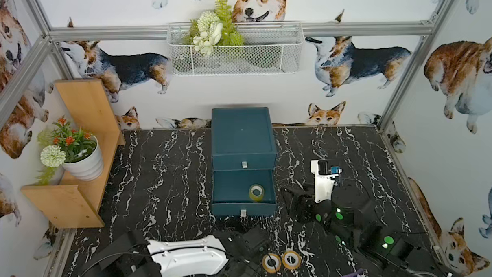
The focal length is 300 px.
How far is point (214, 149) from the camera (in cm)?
87.7
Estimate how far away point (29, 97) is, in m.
0.861
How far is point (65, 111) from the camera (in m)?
1.048
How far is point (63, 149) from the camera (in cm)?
88.5
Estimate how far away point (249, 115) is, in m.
0.963
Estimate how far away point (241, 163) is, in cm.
89.0
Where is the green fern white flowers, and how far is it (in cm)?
(211, 29), 80.7 cm
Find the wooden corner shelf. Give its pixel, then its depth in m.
(71, 203), 0.834 m
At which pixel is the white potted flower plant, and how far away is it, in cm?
(62, 147), 88.6 cm
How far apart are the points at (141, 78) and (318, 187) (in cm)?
75.2
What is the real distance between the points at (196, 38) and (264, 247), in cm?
57.6
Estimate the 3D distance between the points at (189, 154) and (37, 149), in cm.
49.3
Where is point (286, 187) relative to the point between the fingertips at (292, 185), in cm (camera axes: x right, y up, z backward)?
-2.4, 0.0, 3.9
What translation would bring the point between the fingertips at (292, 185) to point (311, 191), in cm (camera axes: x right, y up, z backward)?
2.0, -0.3, 9.4
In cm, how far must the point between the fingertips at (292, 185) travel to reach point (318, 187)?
10.5
